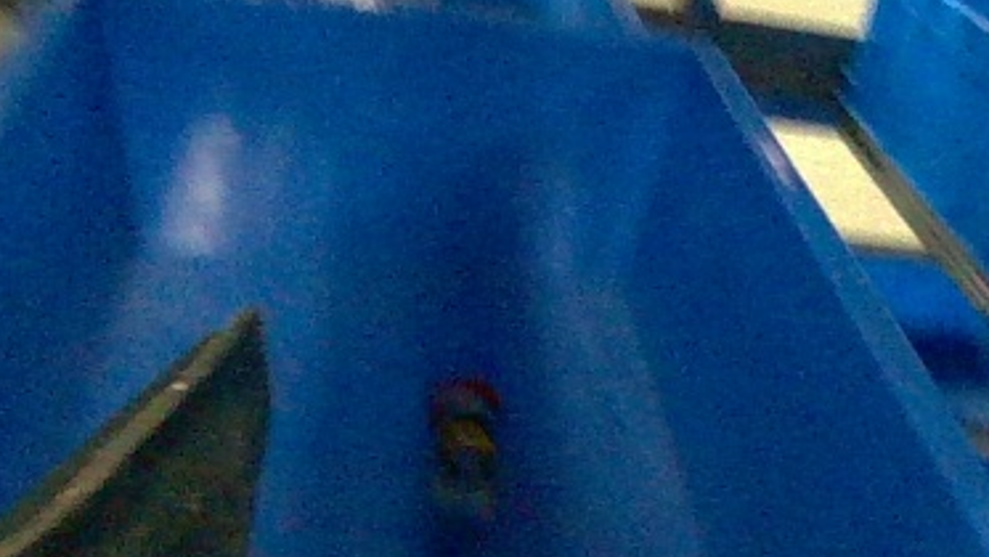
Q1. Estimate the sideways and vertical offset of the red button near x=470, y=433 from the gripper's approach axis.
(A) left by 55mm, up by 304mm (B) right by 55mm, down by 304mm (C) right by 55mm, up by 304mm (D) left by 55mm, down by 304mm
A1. (D)

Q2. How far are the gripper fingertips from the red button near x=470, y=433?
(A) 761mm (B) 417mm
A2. (B)

